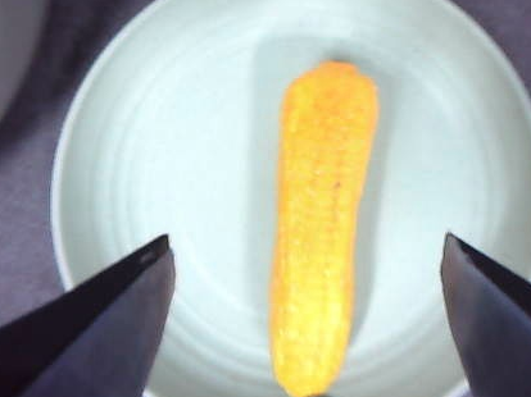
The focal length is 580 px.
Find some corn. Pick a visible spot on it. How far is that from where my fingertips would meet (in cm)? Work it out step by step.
Where the fingertips would meet: at (308, 249), depth ≈ 13.4 cm
Corn: at (323, 218), depth ≈ 21.9 cm
Forward = object depth − fingertip depth = 21.9 − 13.4 = 8.5 cm
Right of the fingertips ≈ 0.6 cm
Down from the fingertips ≈ 0.5 cm
Distance = √(forward² + right² + down²) = √(8.5² + 0.6² + 0.5²) = 8.5 cm
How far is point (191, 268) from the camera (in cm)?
25.5
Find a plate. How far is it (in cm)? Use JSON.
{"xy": [146, 141], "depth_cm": 25.4}
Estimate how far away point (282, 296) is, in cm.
22.2
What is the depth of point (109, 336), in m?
0.096
